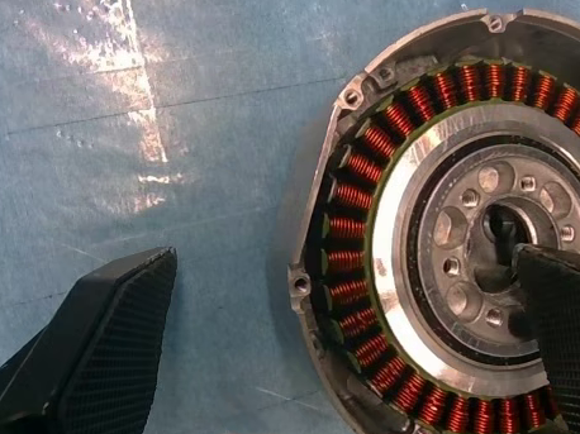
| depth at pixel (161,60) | 11.7 centimeters |
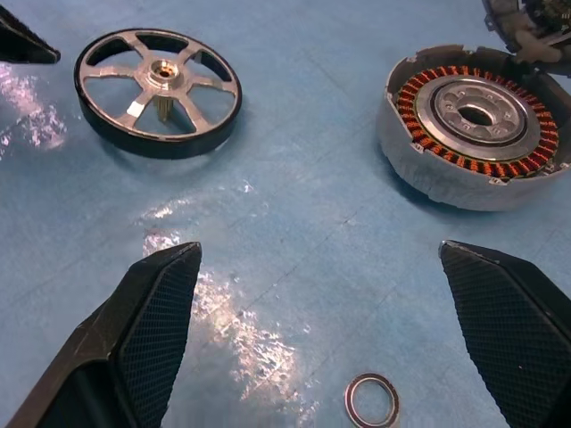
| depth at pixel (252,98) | 23.7 centimeters |
